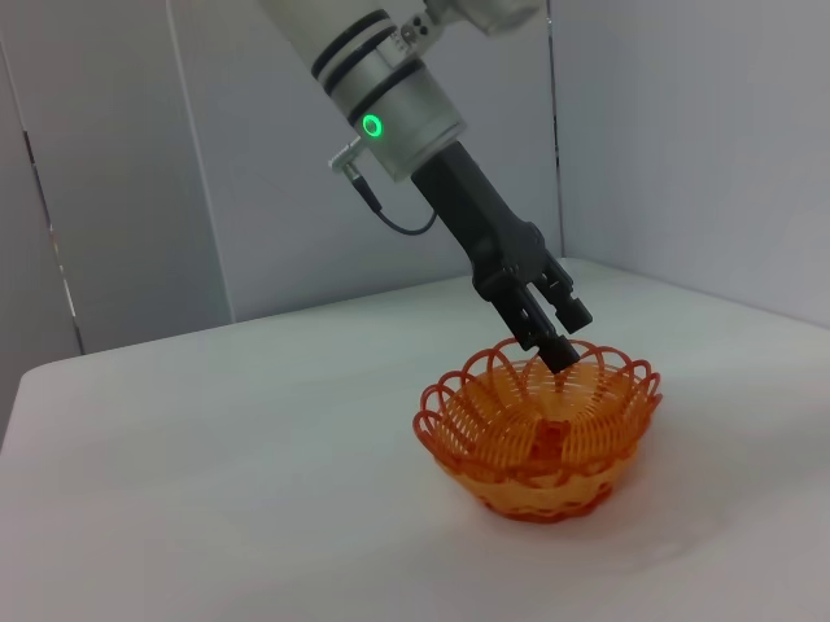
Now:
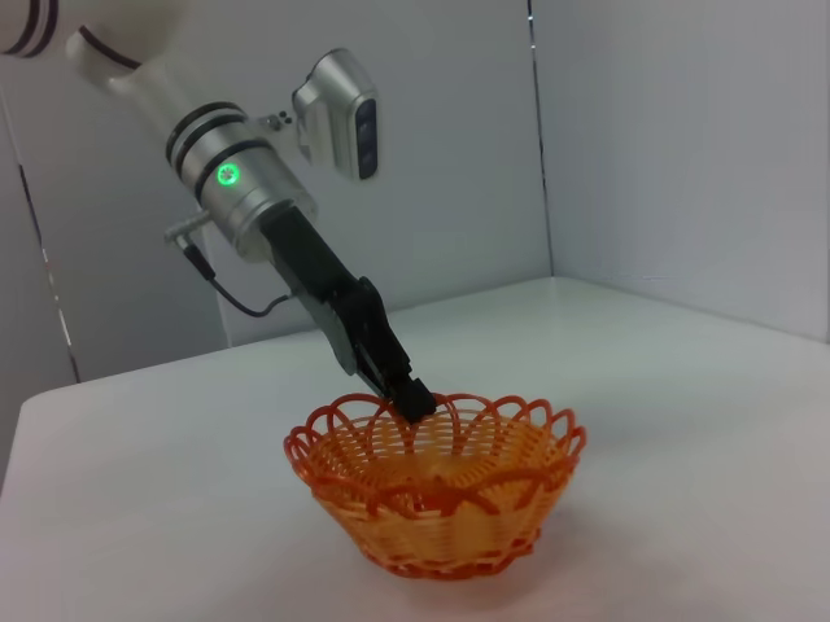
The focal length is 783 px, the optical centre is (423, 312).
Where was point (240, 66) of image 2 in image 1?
[248, 33]
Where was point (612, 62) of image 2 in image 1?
[632, 35]
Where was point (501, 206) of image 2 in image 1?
[513, 183]
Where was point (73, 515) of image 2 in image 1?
[71, 488]
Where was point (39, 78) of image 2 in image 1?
[44, 43]
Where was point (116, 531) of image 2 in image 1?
[114, 507]
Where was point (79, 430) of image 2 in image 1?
[80, 402]
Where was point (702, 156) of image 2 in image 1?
[723, 133]
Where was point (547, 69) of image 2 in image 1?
[564, 41]
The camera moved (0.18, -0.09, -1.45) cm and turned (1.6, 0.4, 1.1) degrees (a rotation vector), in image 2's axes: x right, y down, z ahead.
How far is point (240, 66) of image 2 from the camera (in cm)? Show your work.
Match in image 1: (248, 33)
Lens distortion: small
With the camera's turn undone = (248, 33) rotated by (-1.6, -0.4, -1.1) degrees = (239, 60)
Parallax in y = 60 − 66 = -6 px, too small to triangulate
Depth ≈ 78.7 cm
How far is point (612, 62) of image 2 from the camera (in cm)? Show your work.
Match in image 1: (632, 35)
Lens distortion: small
With the camera's turn undone = (632, 35) rotated by (-1.6, -0.4, -1.1) degrees = (619, 56)
Parallax in x = 619 − 612 = 7 px, too small to triangulate
Depth ≈ 76.7 cm
